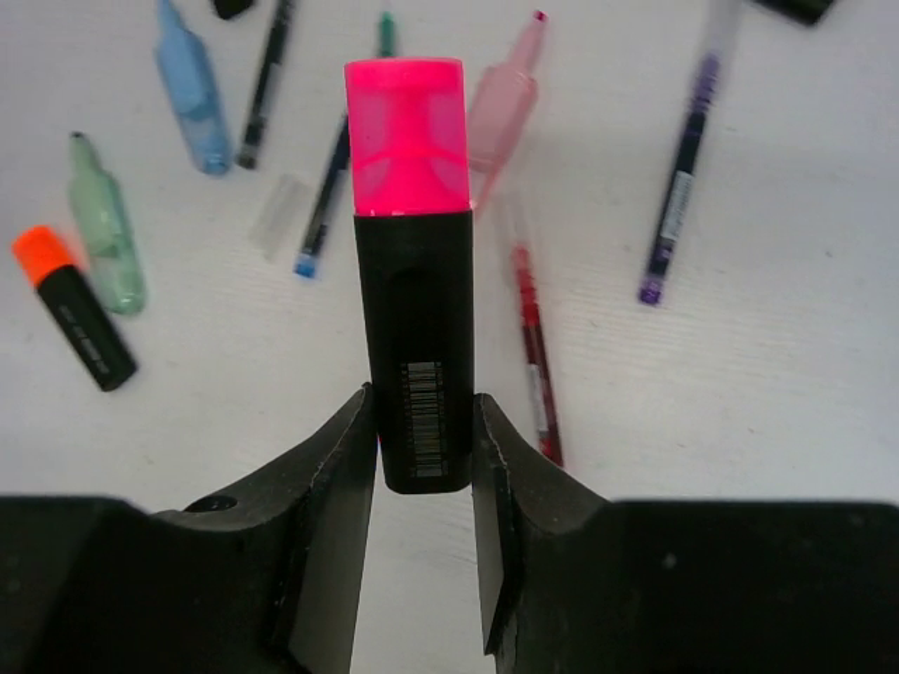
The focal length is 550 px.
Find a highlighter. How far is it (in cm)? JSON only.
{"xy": [403, 101], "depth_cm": 11.4}
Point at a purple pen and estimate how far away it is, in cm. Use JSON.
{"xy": [722, 21], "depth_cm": 24.7}
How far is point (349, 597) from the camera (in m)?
0.098
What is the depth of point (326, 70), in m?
0.293
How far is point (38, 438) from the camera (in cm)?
31.8
